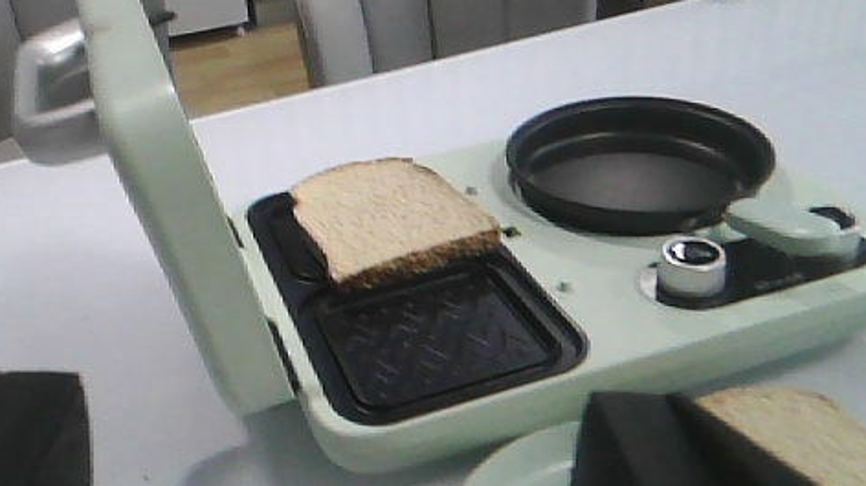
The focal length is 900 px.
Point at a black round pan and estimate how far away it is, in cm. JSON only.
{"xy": [619, 165], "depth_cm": 61.6}
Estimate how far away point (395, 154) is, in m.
0.788
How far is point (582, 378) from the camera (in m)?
0.442
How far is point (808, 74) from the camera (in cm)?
83.8
